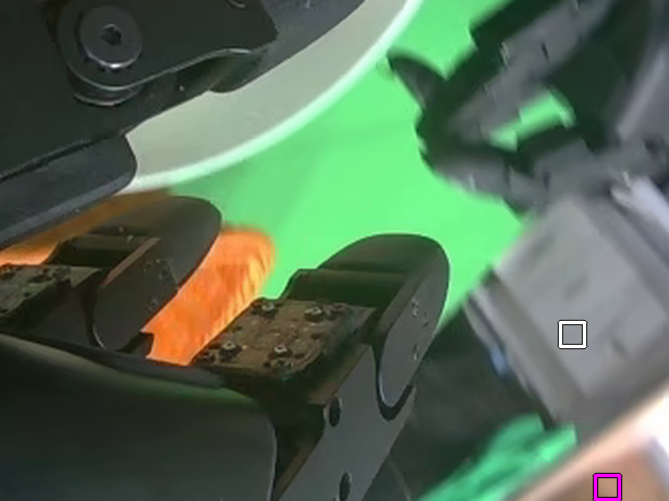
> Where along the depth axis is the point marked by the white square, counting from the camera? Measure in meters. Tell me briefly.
Somewhere near 2.22 meters.
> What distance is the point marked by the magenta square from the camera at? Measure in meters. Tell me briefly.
Estimated at 2.20 meters.
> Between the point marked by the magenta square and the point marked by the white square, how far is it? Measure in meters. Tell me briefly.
Straight line: 0.43 meters.
